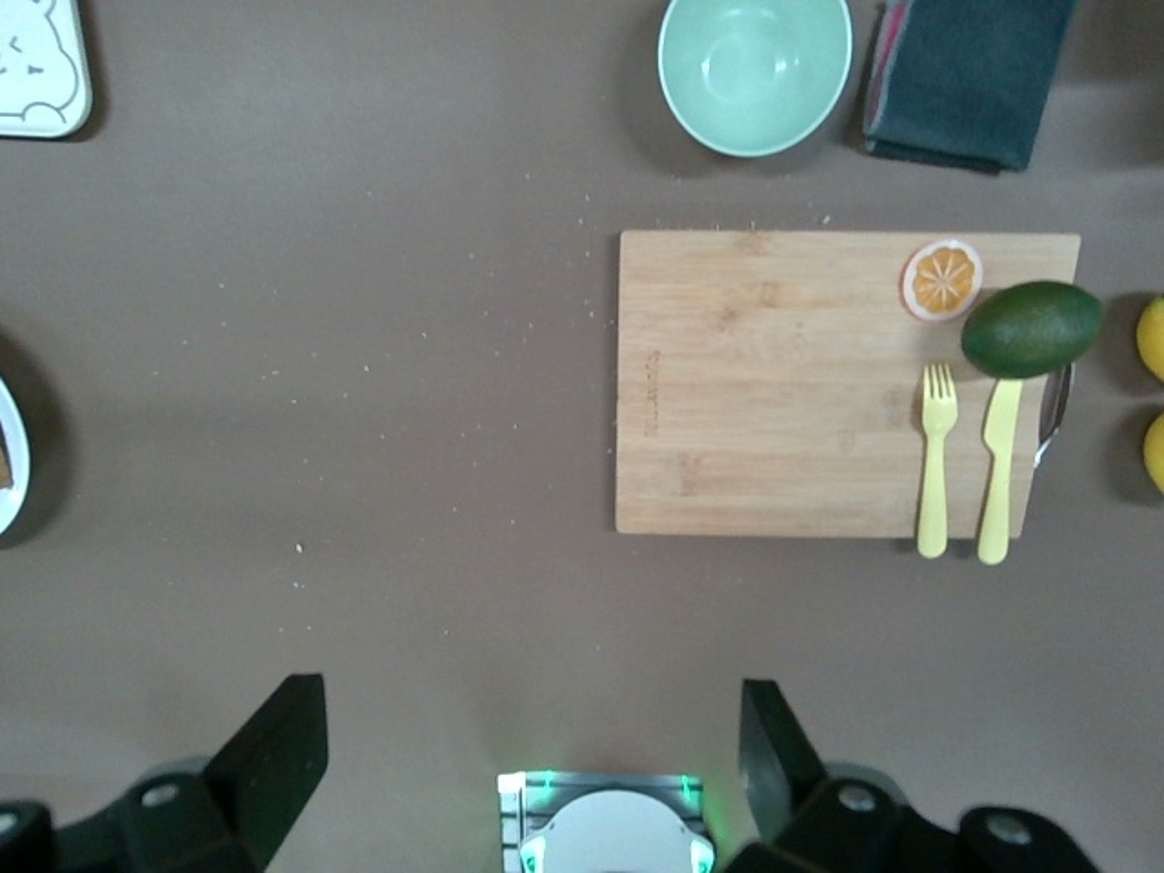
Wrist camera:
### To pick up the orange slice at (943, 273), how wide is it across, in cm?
The true width of the orange slice at (943, 273) is 5.6 centimeters.

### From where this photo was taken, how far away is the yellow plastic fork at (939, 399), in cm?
The range from the camera to the yellow plastic fork at (939, 399) is 52.0 centimeters.

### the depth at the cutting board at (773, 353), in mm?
Seen from the camera, the cutting board at (773, 353) lies at a depth of 526 millimeters.

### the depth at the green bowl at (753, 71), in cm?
Measured from the camera, the green bowl at (753, 71) is 47.2 centimeters away.

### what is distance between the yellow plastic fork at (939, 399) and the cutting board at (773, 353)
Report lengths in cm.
The direct distance between the yellow plastic fork at (939, 399) and the cutting board at (773, 353) works out to 12.7 centimeters.

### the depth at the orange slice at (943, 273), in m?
From where the picture was taken, the orange slice at (943, 273) is about 0.500 meters away.

